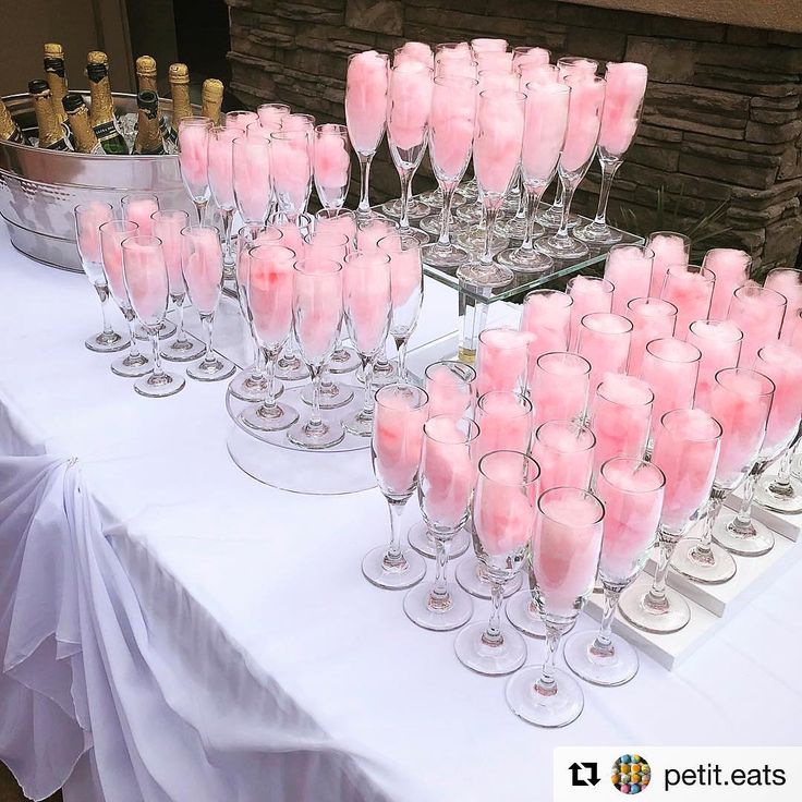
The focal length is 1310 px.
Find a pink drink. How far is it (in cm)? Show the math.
Location: (567, 548)
Opposite edges: (560, 617), (571, 488)
Size in pixels = √((571 - 560)² + (617 - 488)²) = 129 px
Actual size ≈ 10.0 cm
Distance = focal length × actual size / size in pixels = 1310 × 10.0 / 129 = 101.6 cm
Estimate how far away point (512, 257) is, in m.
1.52
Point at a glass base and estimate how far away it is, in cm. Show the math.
Location: (600, 664)
Opposite edges: (562, 648), (636, 670)
Size in pixels = √((636 - 562)² + (670 - 648)²) = 77 px
Actual size ≈ 6.6 cm
Distance = focal length × actual size / size in pixels = 1310 × 6.6 / 77 = 112.3 cm
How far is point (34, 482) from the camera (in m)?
1.37
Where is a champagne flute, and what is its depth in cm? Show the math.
Location: (500, 556)
Opposite edges: (487, 673), (509, 451)
Size in pixels = √((509 - 487)² + (673 - 451)²) = 223 px
Actual size ≈ 18.1 cm
Distance = focal length × actual size / size in pixels = 1310 × 18.1 / 223 = 106.3 cm
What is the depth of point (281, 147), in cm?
154.7
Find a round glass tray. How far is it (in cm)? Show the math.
Location: (299, 459)
Opposite edges: (228, 435), (372, 466)
Size in pixels = √((372 - 228)² + (466 - 435)²) = 147 px
Actual size ≈ 15.3 cm
Distance = focal length × actual size / size in pixels = 1310 × 15.3 / 147 = 136.3 cm
